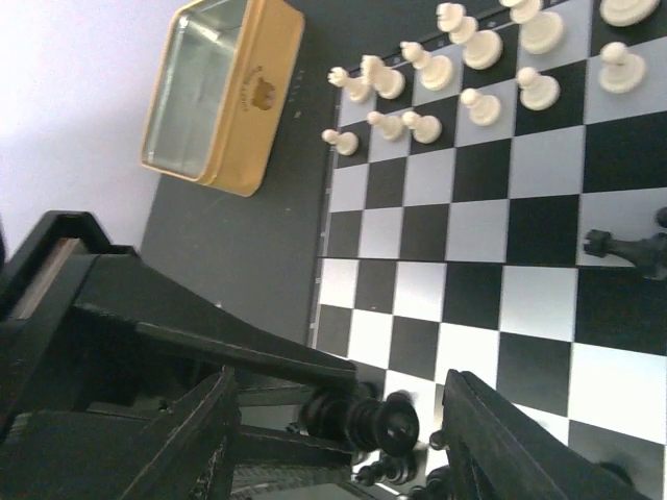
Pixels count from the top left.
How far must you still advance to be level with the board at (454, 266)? 11.9 centimetres
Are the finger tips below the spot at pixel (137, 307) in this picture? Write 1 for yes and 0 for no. 1
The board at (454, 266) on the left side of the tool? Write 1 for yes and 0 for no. 0
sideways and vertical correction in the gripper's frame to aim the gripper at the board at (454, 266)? right: 6.1 centimetres and down: 2.9 centimetres
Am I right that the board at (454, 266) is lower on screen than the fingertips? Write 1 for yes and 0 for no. 0
